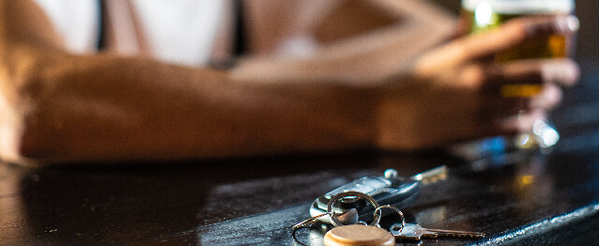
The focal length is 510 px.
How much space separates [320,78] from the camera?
81cm

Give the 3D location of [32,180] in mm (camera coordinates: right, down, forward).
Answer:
(-320, 69, 601)

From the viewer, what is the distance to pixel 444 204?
0.51 m

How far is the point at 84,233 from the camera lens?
418mm

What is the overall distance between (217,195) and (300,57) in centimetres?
71

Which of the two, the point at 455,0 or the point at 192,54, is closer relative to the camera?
the point at 192,54

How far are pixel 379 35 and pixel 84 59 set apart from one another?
76cm

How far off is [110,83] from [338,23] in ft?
3.24

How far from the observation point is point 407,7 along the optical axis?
1.31 metres

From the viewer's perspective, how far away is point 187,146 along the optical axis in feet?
2.32

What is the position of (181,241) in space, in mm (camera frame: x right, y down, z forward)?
(-93, 94, 400)

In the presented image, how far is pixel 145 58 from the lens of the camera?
0.71 meters

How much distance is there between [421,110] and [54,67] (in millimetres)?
527

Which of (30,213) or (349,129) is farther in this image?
(349,129)

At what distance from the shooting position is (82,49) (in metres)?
1.16

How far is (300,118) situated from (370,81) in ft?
0.45

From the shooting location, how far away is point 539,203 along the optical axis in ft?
1.69

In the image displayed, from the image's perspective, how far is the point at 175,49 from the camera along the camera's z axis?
1.50 meters

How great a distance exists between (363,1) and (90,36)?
739 mm

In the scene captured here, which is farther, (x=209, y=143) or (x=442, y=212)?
(x=209, y=143)

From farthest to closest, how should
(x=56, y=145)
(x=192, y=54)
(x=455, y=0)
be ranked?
(x=455, y=0), (x=192, y=54), (x=56, y=145)

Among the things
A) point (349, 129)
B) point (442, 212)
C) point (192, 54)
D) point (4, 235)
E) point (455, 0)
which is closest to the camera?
point (4, 235)

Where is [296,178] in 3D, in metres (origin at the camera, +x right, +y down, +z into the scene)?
(0.00, 0.07, 0.63)
